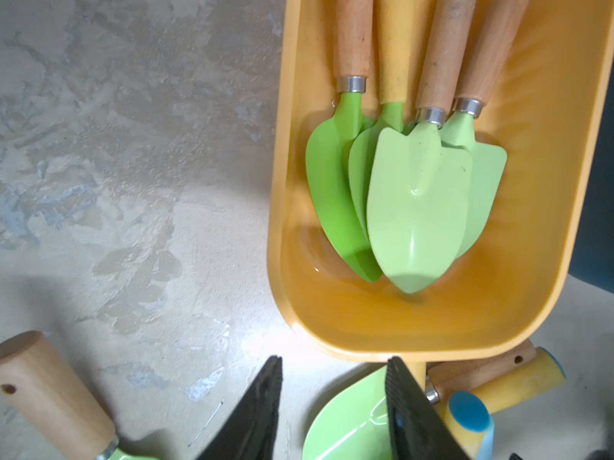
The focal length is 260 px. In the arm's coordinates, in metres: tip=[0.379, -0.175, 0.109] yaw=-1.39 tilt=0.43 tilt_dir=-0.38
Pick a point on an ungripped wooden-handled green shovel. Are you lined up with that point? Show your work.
Ungripped wooden-handled green shovel: at (332, 138)
Spot straight below the gripper: (329, 335)
Gap right in the image ≈ 0.012 m
Gap up in the image ≈ 0.093 m
Image right, in the arm's axes = (cos(yaw), sin(yaw)) = (cos(-1.39), sin(-1.39)) = (0.180, -0.984)
Image up, in the arm's axes = (-sin(yaw), cos(yaw)) = (0.984, 0.180)
Move = gap right × image right + gap up × image up = 0.012 × (0.180, -0.984) + 0.093 × (0.984, 0.180) = (0.094, 0.005) m
Target = tip + move = (0.379, -0.175) + (0.094, 0.005) = (0.473, -0.170) m
Length of the move = √(0.094² + 0.005²) = 0.094 m
Lined up (within 0.02 m)? 0.094 ≥ 0.02, so no
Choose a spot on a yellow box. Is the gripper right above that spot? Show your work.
Yellow box: at (481, 310)
Spot straight below the gripper: (329, 335)
Gap right in the image ≈ 0.097 m
Gap up in the image ≈ -0.007 m (as if seen from straight overhead; perspective puts the point's pixel above the landing spot)
Image right, in the arm's axes = (cos(yaw), sin(yaw)) = (cos(-1.39), sin(-1.39)) = (0.180, -0.984)
Image up, in the arm's axes = (-sin(yaw), cos(yaw)) = (0.984, 0.180)
Move = gap right × image right + gap up × image up = 0.097 × (0.180, -0.984) + (-0.007) × (0.984, 0.180) = (0.011, -0.097) m
Target = tip + move = (0.379, -0.175) + (0.011, -0.097) = (0.390, -0.272) m
Length of the move = √(0.011² + (-0.097)²) = 0.098 m
Lined up (within 0.02 m)? 0.098 ≥ 0.02, so no
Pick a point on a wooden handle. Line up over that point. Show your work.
Wooden handle: at (447, 26)
Spot straight below the gripper: (329, 335)
Gap right in the image ≈ 0.076 m
Gap up in the image ≈ 0.150 m
Image right, in the arm's axes = (cos(yaw), sin(yaw)) = (cos(-1.39), sin(-1.39)) = (0.180, -0.984)
Image up, in the arm's axes = (-sin(yaw), cos(yaw)) = (0.984, 0.180)
Move = gap right × image right + gap up × image up = 0.076 × (0.180, -0.984) + 0.150 × (0.984, 0.180) = (0.161, -0.048) m
Target = tip + move = (0.379, -0.175) + (0.161, -0.048) = (0.540, -0.223) m
Length of the move = √(0.161² + (-0.048)²) = 0.168 m
Lined up before moving (within 0.02 m)? 0.168 ≥ 0.02, so no
